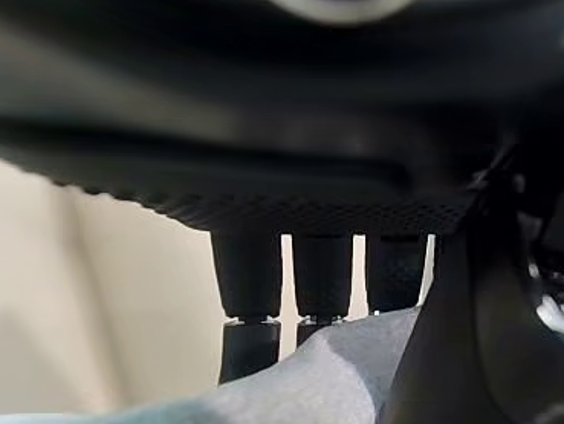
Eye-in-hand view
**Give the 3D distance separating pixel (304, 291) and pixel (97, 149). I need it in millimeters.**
77

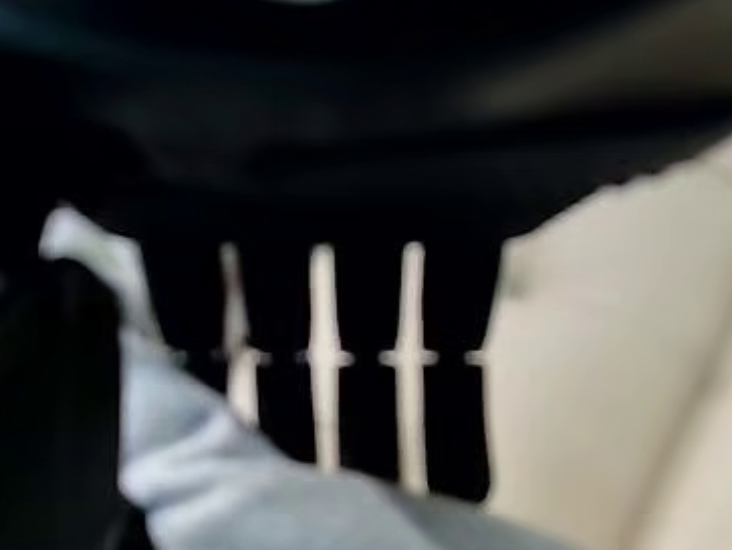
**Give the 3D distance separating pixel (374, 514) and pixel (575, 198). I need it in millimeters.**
71

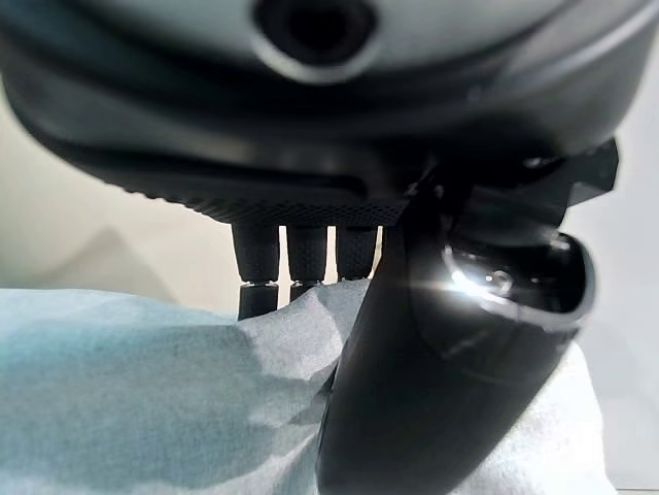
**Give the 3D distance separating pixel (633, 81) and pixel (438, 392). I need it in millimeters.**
75

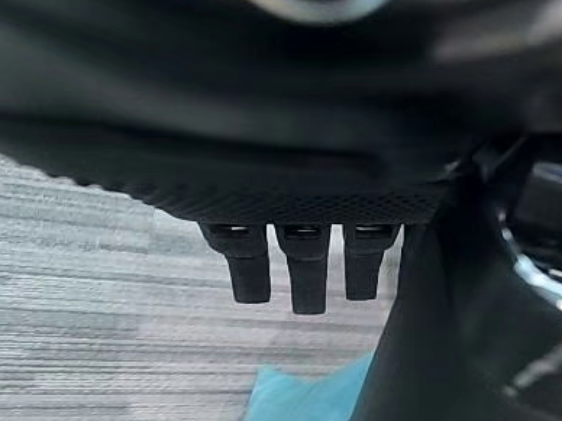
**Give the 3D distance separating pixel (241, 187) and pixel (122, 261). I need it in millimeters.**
604

